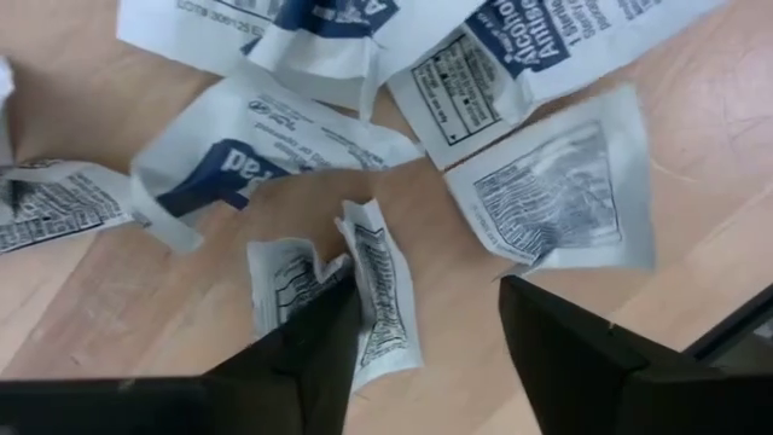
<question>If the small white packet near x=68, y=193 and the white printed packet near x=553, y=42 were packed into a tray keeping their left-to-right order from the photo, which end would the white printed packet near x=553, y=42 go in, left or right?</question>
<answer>right</answer>
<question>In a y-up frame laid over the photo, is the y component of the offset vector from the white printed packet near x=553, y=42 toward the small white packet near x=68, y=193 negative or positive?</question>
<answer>negative</answer>
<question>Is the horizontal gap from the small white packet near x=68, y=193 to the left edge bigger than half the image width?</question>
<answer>no</answer>
